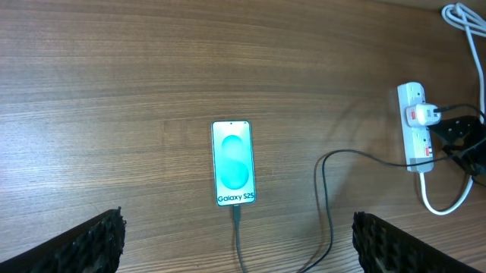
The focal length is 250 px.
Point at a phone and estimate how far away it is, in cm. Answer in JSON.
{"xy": [231, 132], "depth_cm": 43.6}
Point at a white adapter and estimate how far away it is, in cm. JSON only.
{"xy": [414, 107], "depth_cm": 52.6}
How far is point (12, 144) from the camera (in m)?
0.346
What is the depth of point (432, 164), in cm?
55.5
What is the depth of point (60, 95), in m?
0.371
